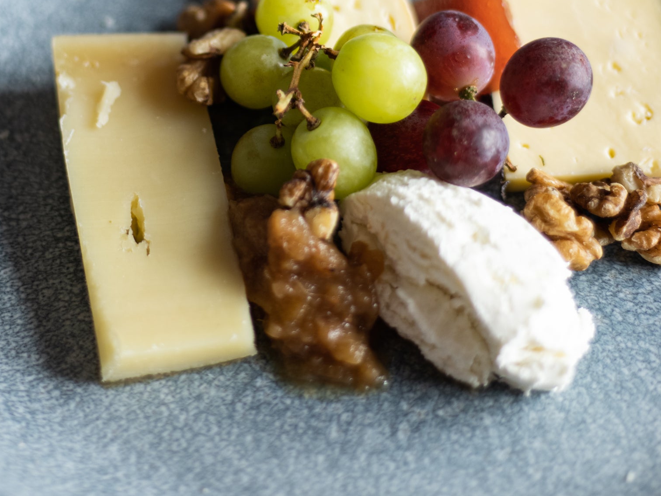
What's the distance to the dark purple grape at (545, 82) from the camera position, in cm? No need to be exact. Answer in JSON.
=> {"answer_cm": 24}
Along the viewing direction, how far away is the bunch of green grapes at (321, 88), in cm? No need to be exact. Answer in JSON.
=> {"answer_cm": 25}
Do you know how wide the cheese with small holes at (147, 207) is, in cm? No need to be exact. Answer in JSON.
=> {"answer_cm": 3}
Would the green grape at (379, 77) make it through a 0.79 cm-wide passage? Answer in JSON.
=> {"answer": false}
Estimate the bunch of green grapes at (321, 88)'s real width, not how big it looks in the image. I need it in cm. No need to be exact. Answer in JSON.
=> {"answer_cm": 5}
Can you estimate how wide the dark purple grape at (545, 82) actually is, in cm? No need to be exact. Answer in JSON.
=> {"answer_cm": 2}
How wide should I open the fingers to get around the soft white goat cheese at (469, 282), in cm? No need to be exact. Answer in JSON.
=> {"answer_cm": 3}
Give an estimate of the overall length of the soft white goat cheese at (469, 282). I need it in cm. No need to be exact. Answer in JSON.
=> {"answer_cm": 6}
